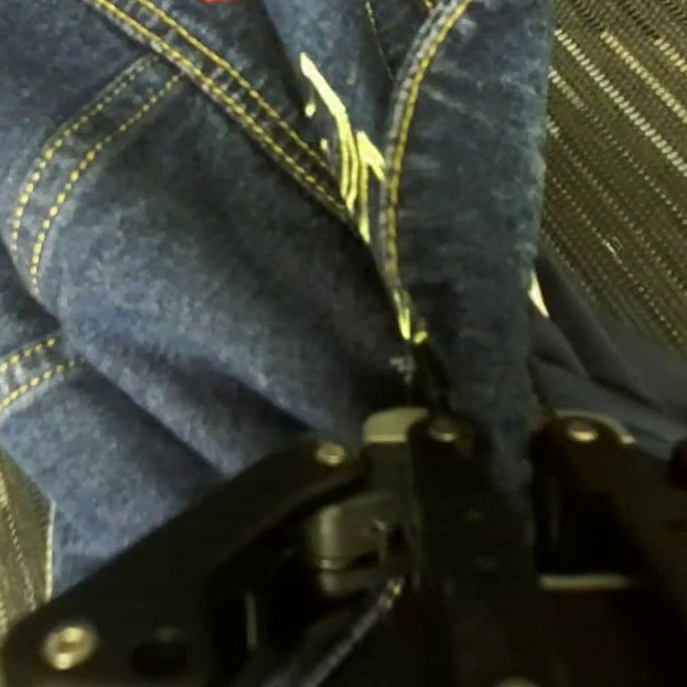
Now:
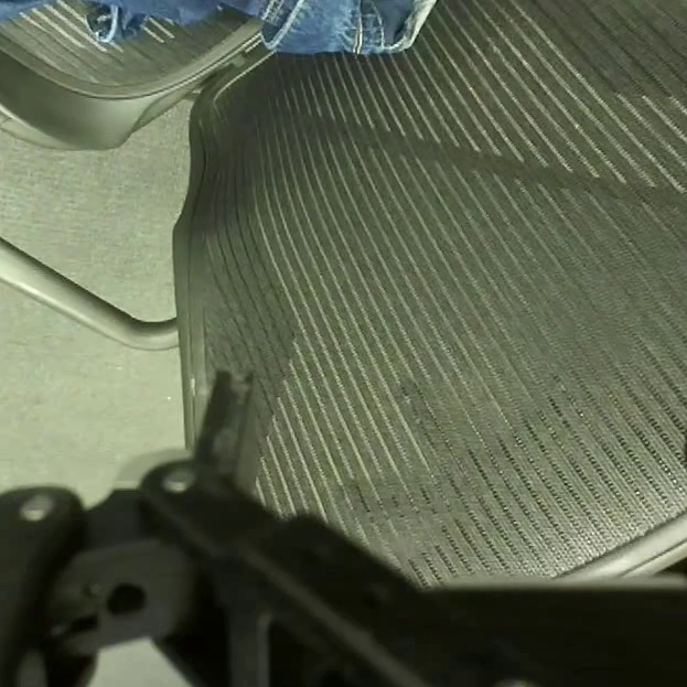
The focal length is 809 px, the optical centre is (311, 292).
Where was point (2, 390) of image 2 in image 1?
out of view
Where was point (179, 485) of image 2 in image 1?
on the gripper
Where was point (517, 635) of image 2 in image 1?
on the gripper
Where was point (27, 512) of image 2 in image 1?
on the gripper
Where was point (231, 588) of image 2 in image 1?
on the gripper
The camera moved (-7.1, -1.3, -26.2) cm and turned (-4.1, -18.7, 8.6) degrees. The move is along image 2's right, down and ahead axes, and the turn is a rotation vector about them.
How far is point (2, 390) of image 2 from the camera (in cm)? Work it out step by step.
Same point in image 1: out of view, so can't triangulate
Estimated depth ≈ 159.4 cm
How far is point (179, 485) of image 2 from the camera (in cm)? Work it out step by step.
Same point in image 1: it moves with the camera, so can't triangulate
Estimated depth ≈ 11.3 cm
